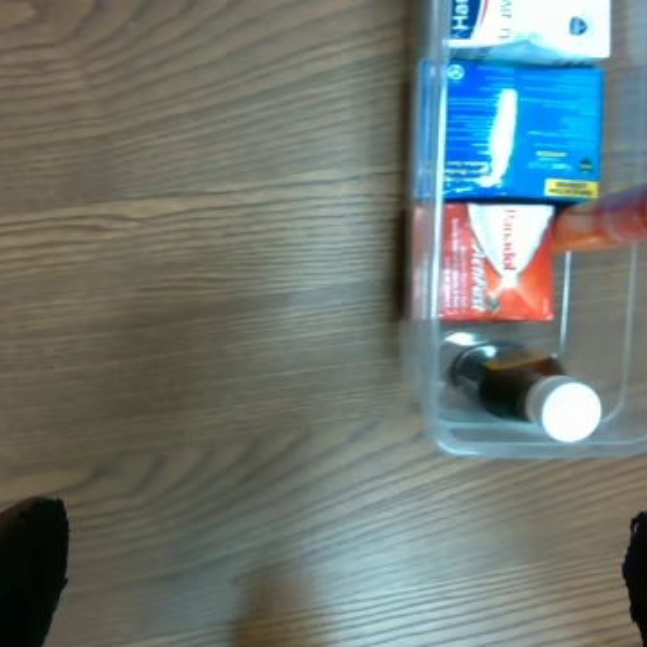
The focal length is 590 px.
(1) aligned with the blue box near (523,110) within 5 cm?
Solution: no
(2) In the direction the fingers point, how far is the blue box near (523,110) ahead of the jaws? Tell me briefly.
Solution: Approximately 29.7 cm.
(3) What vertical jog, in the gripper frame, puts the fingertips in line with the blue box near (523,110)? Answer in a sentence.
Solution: The gripper should go 3.5 cm up.
